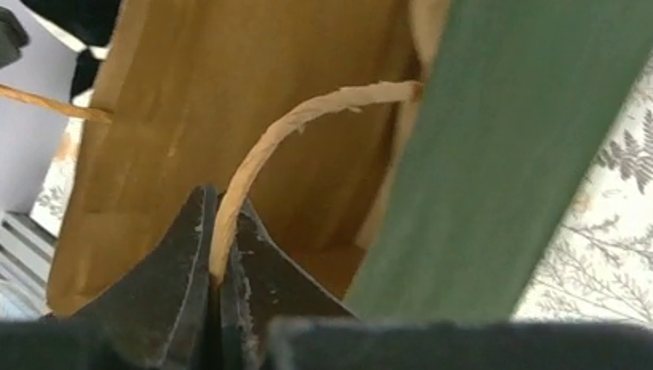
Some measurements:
Quick one: depth of pixel (11, 122) (centimetres)?

Roughly 82.6 centimetres from the viewpoint.

farther from camera: pixel (543, 281) than pixel (64, 69)? True or false?

False

Please report the distance between the lens and pixel (149, 0). Use centimetres.

The camera is 22.6 centimetres from pixel (149, 0).

Camera-to-pixel (11, 267) range (centimetres)?

Roughly 85.1 centimetres.

